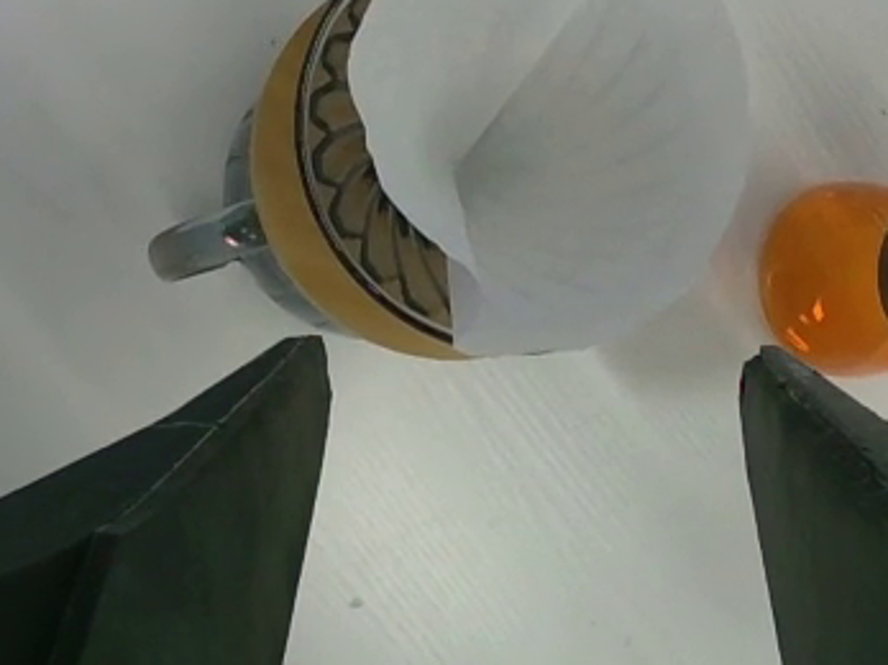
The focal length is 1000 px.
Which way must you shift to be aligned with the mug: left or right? Left.
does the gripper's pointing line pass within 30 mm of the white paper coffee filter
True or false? False.
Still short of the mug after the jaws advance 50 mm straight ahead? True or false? True.
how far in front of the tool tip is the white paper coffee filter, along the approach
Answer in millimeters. 137 mm.
